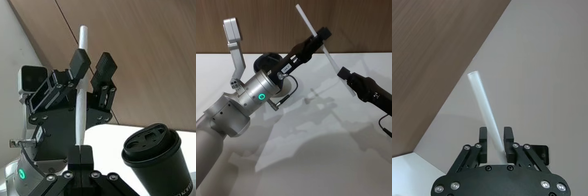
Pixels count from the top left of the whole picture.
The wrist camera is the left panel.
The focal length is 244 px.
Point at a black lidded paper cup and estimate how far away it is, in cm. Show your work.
Location: (161, 170)
Endpoints: (138, 177), (183, 154)
Apparent span = sqrt((183 - 138)^2 + (177 - 154)^2) = 51 px
Real span ≈ 7.2 cm
Distance from the camera = focal length * real span / apparent span = 244 * 7.2 / 51 = 34.4 cm
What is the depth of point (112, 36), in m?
0.583
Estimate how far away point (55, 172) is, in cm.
28.8
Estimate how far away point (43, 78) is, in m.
0.358
